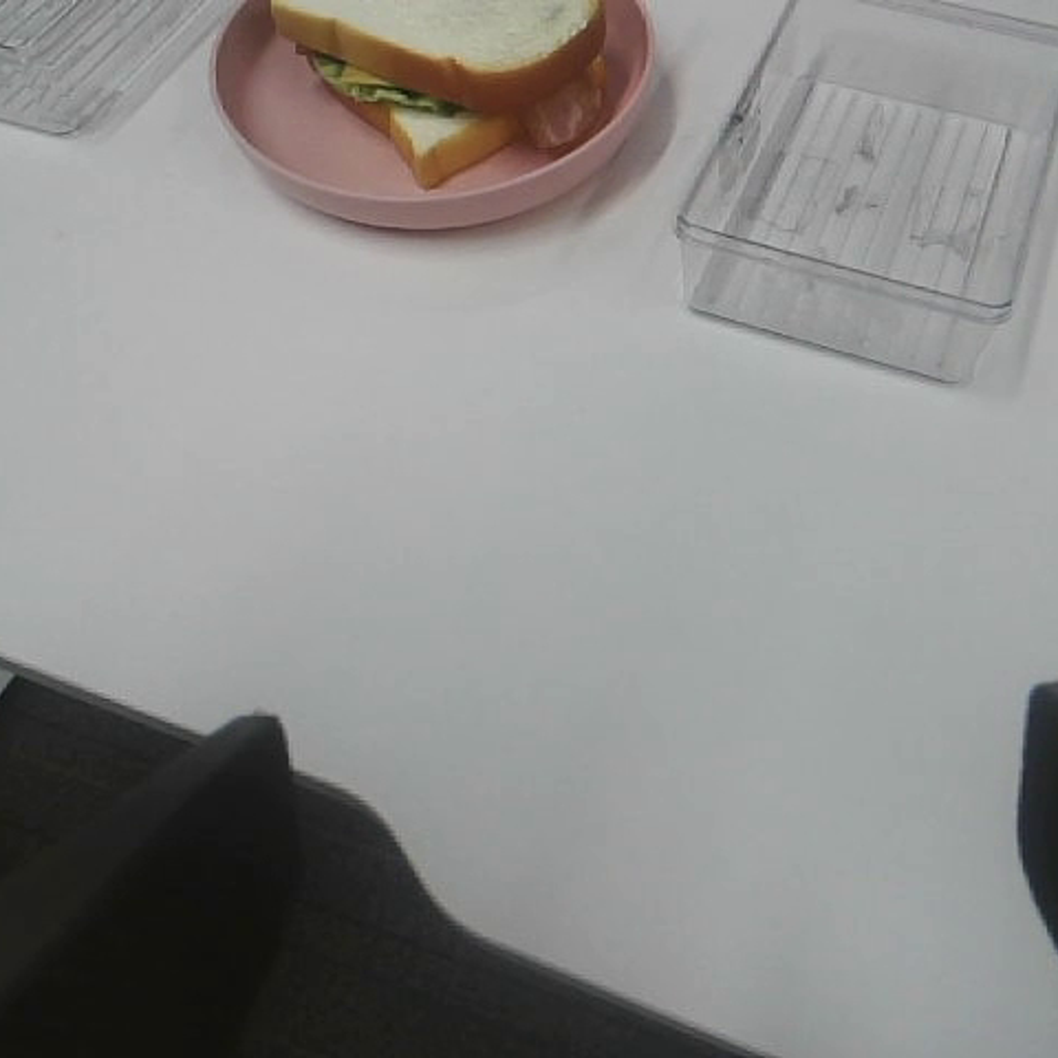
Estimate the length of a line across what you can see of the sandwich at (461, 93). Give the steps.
Physical size ≈ 12.1 cm
Endpoints: (336, 93), (602, 93)
Size in the image = 602 − 336 = 266 px
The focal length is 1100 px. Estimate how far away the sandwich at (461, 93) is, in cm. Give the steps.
Distance = focal length × physical size / size in the image = 1100 × 12.1 / 266 = 50.0 cm
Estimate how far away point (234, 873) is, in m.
0.103
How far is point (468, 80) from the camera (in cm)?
47.2
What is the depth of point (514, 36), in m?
0.482
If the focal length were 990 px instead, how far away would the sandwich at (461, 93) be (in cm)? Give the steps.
Distance = focal length × physical size / size in the image = 990 × 12.1 / 266 = 45.0 cm
